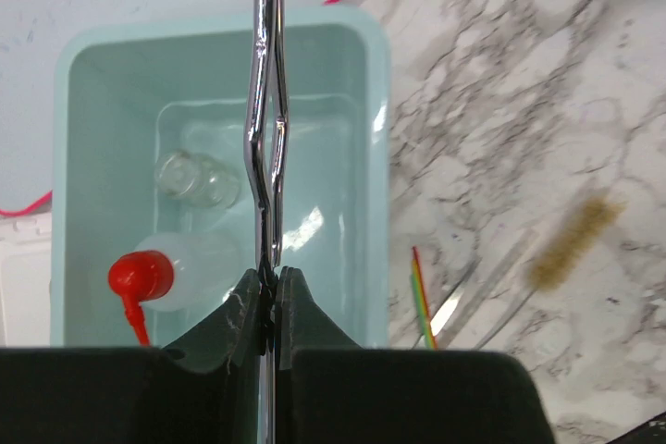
**Would cropping away the left half of this picture keep the brown bristle brush at (597,213) in view?
1. no
2. yes**
2

**Turn this picture through a full turn: is the brown bristle brush at (597,213) then on the right or left of it?
1. left
2. right**
2

**For a person standing where the camera is and facing the same way, which hand, left or right, is nearer to the pale teal plastic bin at (153,78)?
1. left
2. right**
1

